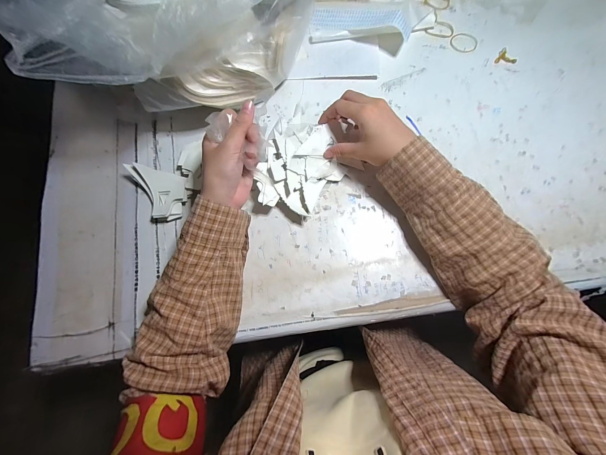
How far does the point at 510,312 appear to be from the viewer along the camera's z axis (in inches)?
10.30

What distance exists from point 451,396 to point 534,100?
1.465ft

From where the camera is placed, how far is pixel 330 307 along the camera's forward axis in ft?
1.082

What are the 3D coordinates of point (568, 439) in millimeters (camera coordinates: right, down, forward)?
(183, 146, 177)

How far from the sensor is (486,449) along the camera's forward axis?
17.3 cm

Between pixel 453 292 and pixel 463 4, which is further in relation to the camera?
pixel 463 4

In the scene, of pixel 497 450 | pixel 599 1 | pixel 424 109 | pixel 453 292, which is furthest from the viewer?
pixel 599 1

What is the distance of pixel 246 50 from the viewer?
0.311 meters

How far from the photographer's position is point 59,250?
0.363m

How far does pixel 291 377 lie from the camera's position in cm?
25.6

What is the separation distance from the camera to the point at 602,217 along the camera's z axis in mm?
343

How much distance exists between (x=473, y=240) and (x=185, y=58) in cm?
38.4

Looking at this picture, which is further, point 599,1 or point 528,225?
point 599,1

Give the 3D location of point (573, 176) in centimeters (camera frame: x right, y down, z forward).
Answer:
(38.1, -7.2, 36.1)

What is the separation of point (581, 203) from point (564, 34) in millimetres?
300

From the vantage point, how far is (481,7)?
44.3 cm

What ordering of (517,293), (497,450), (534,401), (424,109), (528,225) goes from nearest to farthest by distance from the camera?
(497,450) < (534,401) < (517,293) < (528,225) < (424,109)

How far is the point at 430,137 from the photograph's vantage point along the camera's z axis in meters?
0.384

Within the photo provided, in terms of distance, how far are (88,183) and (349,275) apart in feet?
1.338

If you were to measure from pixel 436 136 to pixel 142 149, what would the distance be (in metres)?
0.448

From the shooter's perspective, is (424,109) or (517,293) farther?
(424,109)

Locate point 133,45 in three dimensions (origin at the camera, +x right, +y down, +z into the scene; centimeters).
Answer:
(-16.9, -18.1, 25.5)

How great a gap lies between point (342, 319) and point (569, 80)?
51.0 cm
